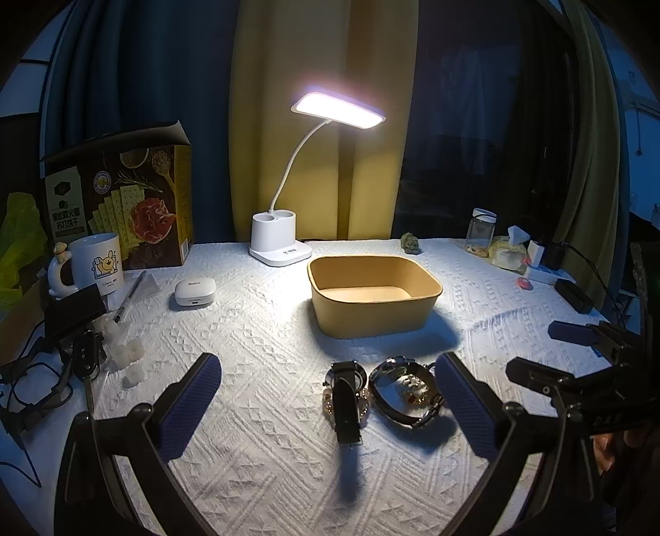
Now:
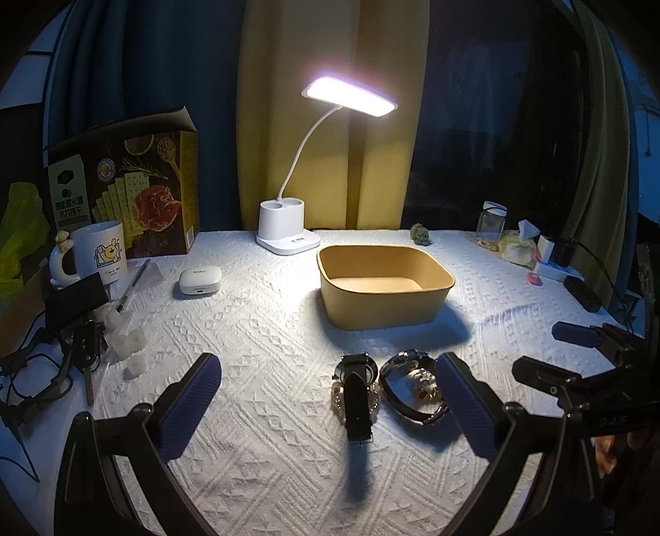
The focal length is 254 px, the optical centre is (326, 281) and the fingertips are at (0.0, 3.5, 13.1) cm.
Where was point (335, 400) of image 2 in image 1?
[326, 406]
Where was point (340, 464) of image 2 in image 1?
[331, 466]
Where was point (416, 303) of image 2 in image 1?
[404, 311]
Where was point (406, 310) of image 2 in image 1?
[395, 318]
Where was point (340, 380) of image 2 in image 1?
[331, 386]
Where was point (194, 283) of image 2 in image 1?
[189, 294]
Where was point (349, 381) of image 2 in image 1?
[337, 387]
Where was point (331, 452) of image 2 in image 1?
[322, 454]
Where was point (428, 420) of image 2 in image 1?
[417, 423]
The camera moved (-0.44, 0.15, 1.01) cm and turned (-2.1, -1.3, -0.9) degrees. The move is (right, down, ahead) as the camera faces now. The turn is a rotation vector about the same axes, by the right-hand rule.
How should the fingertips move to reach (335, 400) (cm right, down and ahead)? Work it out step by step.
In image 1: (326, 406)
Lens distortion: small
With the camera's turn undone = (326, 406) rotated by (2.1, 1.3, 0.9) degrees = (330, 395)
Parallax in x = 330 − 335 = -5 px, too small to triangulate
Depth ≈ 19.5 cm
Right of the camera ≈ 0.7 cm
Down from the camera ≈ 9.9 cm
From the fingertips = (right, down, depth) − fingertips = (0.7, 9.9, 19.5) − (0.0, 3.5, 13.1) = (0.7, 6.4, 6.4) cm
Between the fingers? no
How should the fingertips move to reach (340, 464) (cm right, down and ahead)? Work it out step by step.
In image 1: (331, 466)
Lens distortion: too large to triangulate
Depth ≈ 14.9 cm
Right of the camera ≈ 1.0 cm
Down from the camera ≈ 13.2 cm
From the fingertips = (right, down, depth) − fingertips = (1.0, 13.2, 14.9) − (0.0, 3.5, 13.1) = (1.0, 9.7, 1.8) cm
Between the fingers? no
